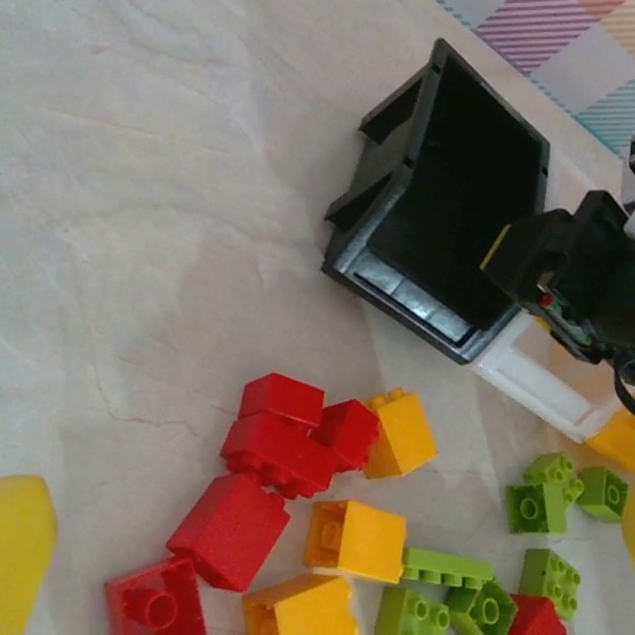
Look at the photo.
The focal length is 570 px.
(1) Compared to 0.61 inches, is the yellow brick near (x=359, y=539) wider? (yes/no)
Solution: Yes.
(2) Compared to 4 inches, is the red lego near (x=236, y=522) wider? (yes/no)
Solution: No.
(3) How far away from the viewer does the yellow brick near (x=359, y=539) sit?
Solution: Roughly 277 millimeters.
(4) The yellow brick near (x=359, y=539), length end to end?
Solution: Roughly 48 millimeters.
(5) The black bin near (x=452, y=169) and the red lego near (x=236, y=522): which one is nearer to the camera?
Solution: The red lego.
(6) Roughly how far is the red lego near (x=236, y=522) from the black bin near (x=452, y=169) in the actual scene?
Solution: Roughly 307 millimeters.
